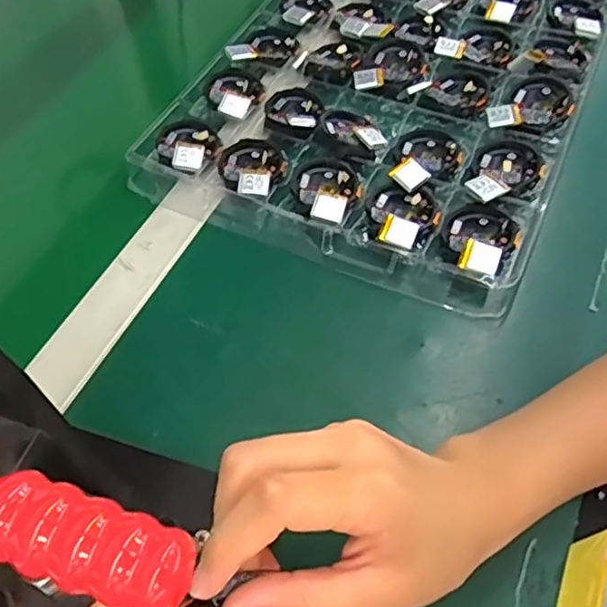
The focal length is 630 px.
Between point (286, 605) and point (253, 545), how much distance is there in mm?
34

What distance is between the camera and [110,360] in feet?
1.299

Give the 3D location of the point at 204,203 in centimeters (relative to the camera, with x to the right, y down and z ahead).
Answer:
(-7.3, -7.3, 45.7)

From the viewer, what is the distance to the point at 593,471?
30.6 cm

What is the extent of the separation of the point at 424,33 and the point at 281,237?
255 millimetres

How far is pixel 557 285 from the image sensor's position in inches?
16.28

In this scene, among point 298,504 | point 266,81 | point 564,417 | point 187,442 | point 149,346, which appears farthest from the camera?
point 266,81

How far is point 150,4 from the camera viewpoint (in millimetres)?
974

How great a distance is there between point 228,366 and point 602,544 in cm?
21.9

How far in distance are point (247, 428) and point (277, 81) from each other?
305mm

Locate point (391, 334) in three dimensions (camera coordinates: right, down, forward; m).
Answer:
(0.055, 0.019, 0.396)

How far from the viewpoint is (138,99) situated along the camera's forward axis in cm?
106.0

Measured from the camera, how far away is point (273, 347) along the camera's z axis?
39.3 centimetres

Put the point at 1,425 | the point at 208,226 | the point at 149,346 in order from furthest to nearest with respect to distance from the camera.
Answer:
the point at 208,226
the point at 149,346
the point at 1,425

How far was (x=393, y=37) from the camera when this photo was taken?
52.9 centimetres

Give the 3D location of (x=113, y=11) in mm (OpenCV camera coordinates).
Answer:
(-300, -461, 963)

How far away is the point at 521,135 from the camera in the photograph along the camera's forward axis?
0.468m

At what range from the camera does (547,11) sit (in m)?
0.552

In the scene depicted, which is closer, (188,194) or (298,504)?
(298,504)

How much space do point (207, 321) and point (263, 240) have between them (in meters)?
0.071

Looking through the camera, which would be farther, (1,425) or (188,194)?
(188,194)

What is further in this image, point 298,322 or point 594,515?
point 298,322

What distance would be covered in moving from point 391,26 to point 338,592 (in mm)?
463
